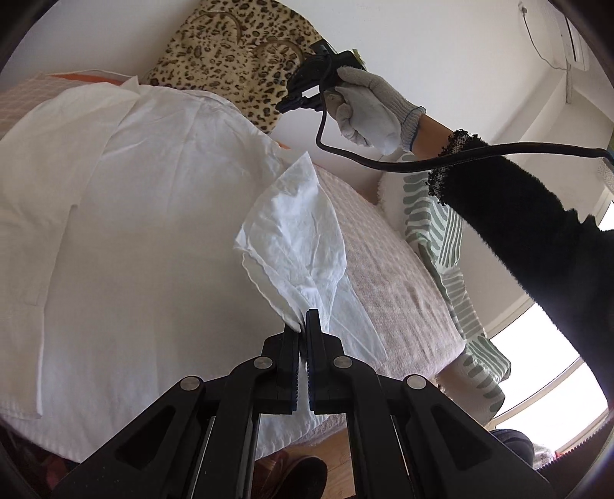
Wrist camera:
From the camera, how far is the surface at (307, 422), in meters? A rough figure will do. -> I'd say 0.13 meters.
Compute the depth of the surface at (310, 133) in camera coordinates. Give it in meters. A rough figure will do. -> Roughly 0.66 meters from the viewpoint.
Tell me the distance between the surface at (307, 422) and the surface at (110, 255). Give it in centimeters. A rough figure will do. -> Roughly 17 centimeters in a straight line.
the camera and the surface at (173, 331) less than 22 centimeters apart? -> Yes
